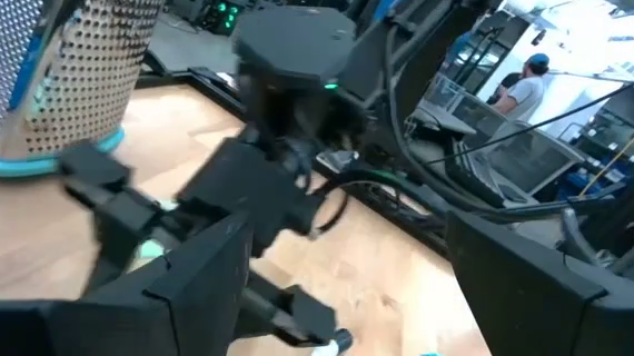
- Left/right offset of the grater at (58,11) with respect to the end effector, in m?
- Around 0.19 m left.
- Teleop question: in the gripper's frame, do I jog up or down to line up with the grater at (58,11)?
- Go up.
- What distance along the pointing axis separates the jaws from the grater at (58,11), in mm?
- 165 mm more.
